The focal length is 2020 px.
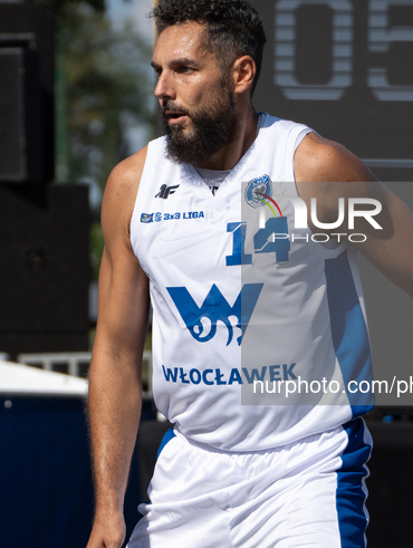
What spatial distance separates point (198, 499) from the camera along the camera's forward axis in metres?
4.83

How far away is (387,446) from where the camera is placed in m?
7.16

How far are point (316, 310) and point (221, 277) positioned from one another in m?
0.25

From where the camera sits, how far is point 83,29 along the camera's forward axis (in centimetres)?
6498

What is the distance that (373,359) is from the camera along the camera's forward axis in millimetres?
7085

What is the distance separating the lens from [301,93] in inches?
289

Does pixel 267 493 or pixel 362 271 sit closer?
pixel 267 493

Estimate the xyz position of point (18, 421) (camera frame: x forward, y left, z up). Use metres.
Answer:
(8.99, 0.84, -0.66)

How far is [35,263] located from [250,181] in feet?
29.2

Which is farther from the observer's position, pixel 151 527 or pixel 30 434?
pixel 30 434

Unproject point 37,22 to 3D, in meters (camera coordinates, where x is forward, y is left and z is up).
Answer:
(14.46, 1.21, 1.79)

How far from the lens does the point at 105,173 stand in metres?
60.6

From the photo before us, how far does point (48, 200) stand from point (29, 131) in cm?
53

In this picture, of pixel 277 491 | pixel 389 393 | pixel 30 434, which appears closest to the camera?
pixel 277 491

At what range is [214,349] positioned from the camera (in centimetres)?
495

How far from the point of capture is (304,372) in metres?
4.90

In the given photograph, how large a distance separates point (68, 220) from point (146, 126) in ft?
186

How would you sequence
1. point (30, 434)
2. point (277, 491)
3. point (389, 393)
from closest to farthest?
point (277, 491)
point (389, 393)
point (30, 434)

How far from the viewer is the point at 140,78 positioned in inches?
2867

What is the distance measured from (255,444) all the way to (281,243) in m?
0.50

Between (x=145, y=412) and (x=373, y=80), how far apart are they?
3.32 meters

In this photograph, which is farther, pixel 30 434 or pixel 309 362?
pixel 30 434

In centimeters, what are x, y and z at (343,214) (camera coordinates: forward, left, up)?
(501, -34, 15)
